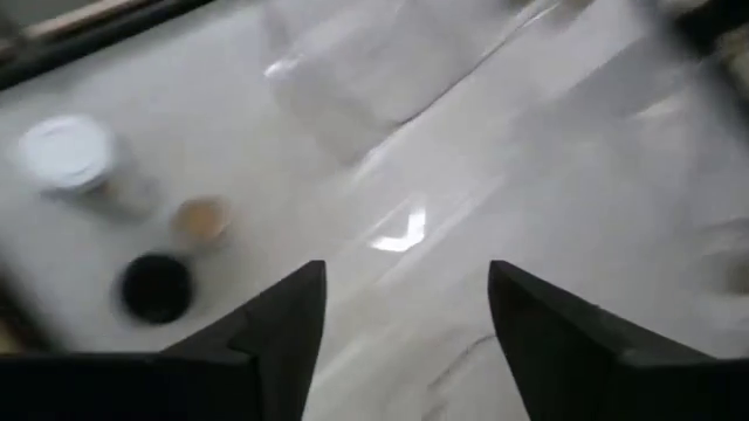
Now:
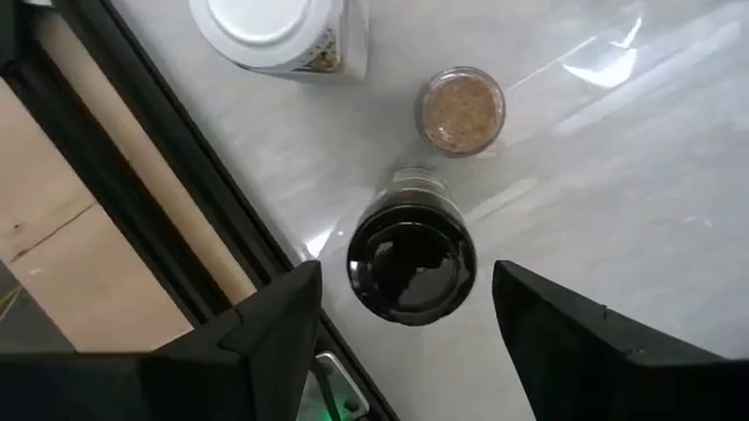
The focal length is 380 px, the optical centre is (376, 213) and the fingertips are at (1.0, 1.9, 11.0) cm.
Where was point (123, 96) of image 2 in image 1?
out of view
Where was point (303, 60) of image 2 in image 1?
[95, 185]
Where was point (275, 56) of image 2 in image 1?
[78, 181]
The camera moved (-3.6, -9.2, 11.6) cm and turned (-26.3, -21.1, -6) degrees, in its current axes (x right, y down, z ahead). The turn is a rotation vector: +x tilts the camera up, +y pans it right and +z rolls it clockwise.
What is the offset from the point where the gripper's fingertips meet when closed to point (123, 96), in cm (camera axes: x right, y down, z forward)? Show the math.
In image 1: out of view, so can't triangulate
Depth ≈ 21.5 cm
Right of the camera ≈ -14.5 cm
Down from the camera ≈ -6.7 cm
Offset = (right, down, depth) - fingertips = (-14.5, -6.7, 21.5) - (1.0, 1.9, 11.0) = (-15.5, -8.6, 10.5) cm
Between the fingers? no
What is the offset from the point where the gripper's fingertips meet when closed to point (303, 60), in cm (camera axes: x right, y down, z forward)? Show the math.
In image 1: (95, 185)
Lens distortion: small
Corrected for the turn = (95, 185) rotated by (26.3, 21.1, 6) degrees = (260, -11)
Disparity in y = -11 - 60 = -71 px
Pixels from centre = -11 - 213 = -224 px
Depth = (focal length × move down - pixels from centre × move ahead) / disparity = (380 × (-9.2) - (-224) × 11.6) / (-71) = (-3496 - (-2598.4)) / (-71) = -897.6 / (-71) = 12.6 cm
Right of the camera = (x - centre x) × depth / focal length = (303 - 376) × 12.6 / 380 = -2.4 cm
Down from the camera = (y - centre y) × depth / focal length = (60 - 213) × 12.6 / 380 = -5.1 cm
Offset = (right, down, depth) - fingertips = (-2.4, -5.1, 12.6) - (1.0, 1.9, 11.0) = (-3.4, -7.0, 1.6) cm
Between the fingers? no
